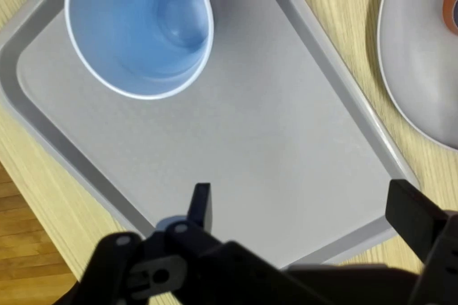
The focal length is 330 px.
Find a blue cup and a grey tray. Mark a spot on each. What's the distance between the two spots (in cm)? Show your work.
Blue cup: pixel (141, 49), depth ~ 26.7 cm
Grey tray: pixel (262, 147), depth ~ 35.3 cm
Difference in the image plane ~ 13.0 cm
Depth difference = 35.3 - 26.7 = 8.6 cm
Distance = sqrt(difference in the image plane**2 + depth difference**2) = sqrt(13.0**2 + 8.6**2) = 15.6 cm
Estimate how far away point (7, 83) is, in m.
0.339
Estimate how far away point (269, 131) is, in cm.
34.5
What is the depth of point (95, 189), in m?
0.376
